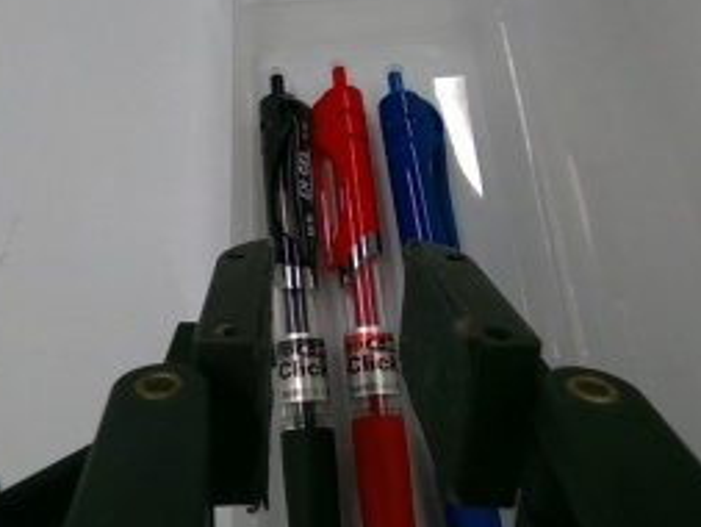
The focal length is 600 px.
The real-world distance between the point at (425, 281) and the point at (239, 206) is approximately 8.3 cm.
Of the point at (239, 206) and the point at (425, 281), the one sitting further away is the point at (239, 206).
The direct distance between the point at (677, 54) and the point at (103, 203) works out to 16.9 cm.
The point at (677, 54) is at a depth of 18.3 cm.
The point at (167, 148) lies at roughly 16.7 cm from the camera.
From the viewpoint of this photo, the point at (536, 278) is 15.8 cm away.
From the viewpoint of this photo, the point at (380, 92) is 17.5 cm away.
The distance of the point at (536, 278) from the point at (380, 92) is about 6.7 cm.
